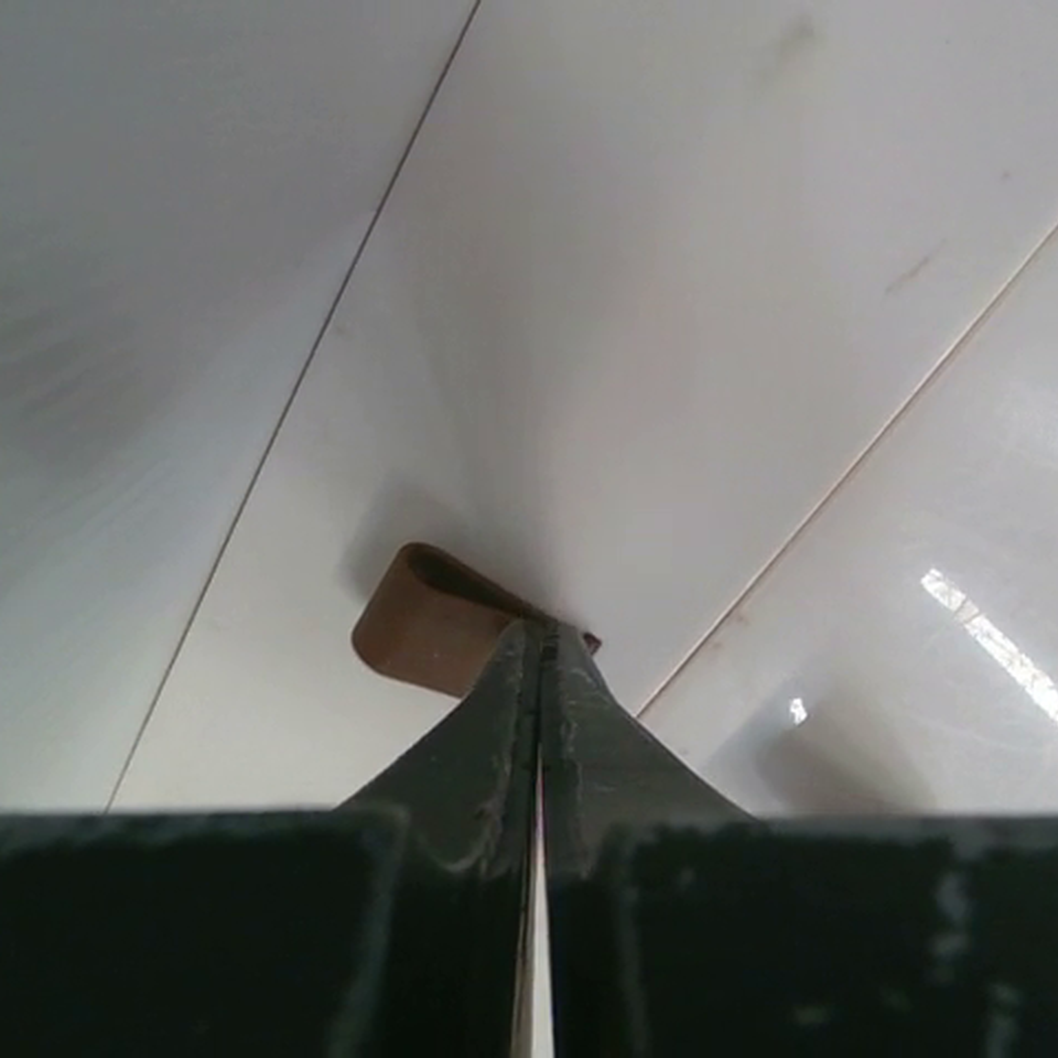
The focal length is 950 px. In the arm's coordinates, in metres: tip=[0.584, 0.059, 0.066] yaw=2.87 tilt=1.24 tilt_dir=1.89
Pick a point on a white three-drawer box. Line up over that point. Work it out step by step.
White three-drawer box: at (849, 265)
Spot straight below the gripper: (443, 587)
Error right in the picture ~ 0.071 m
Error up in the picture ~ 0.011 m
Picture right, in the arm's axes = (cos(yaw), sin(yaw)) = (cos(2.87), sin(2.87)) = (-0.963, 0.268)
Picture up, in the arm's axes = (-sin(yaw), cos(yaw)) = (-0.268, -0.963)
Move = error right * picture right + error up * picture up = 0.071 * (-0.963, 0.268) + 0.011 * (-0.268, -0.963) = (-0.071, 0.008) m
Target = tip + move = (0.584, 0.059) + (-0.071, 0.008) = (0.513, 0.067) m
Length of the move = sqrt((-0.071)**2 + 0.008**2) = 0.071 m
Already lined up (within 0.02 m)? 0.071 >= 0.02, so no
